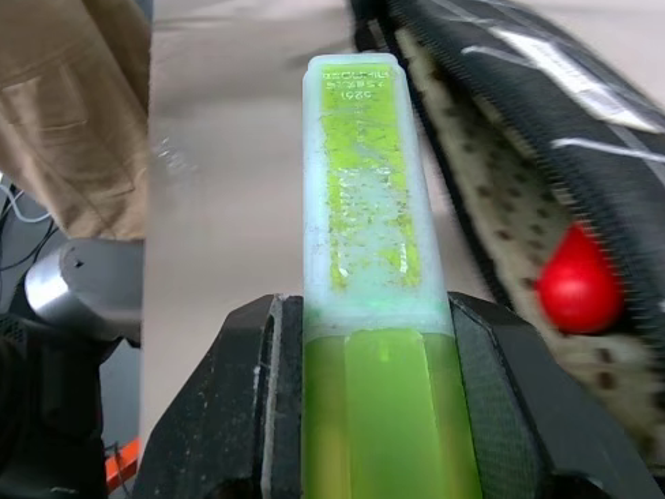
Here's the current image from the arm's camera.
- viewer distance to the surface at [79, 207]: 32.2 inches
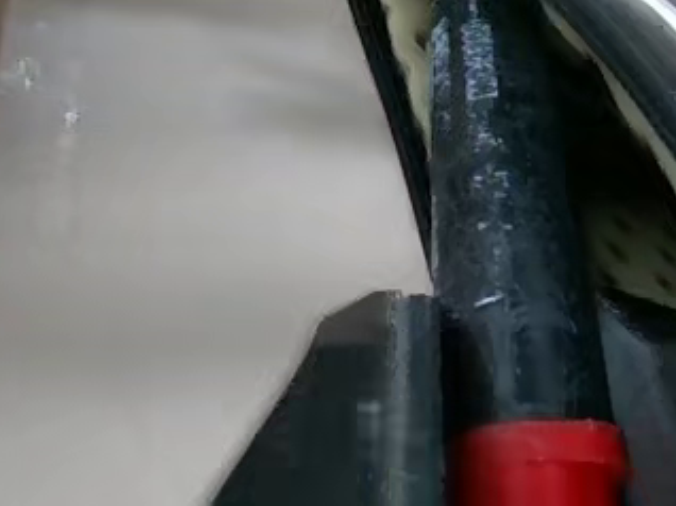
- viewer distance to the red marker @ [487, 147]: 3.7 inches
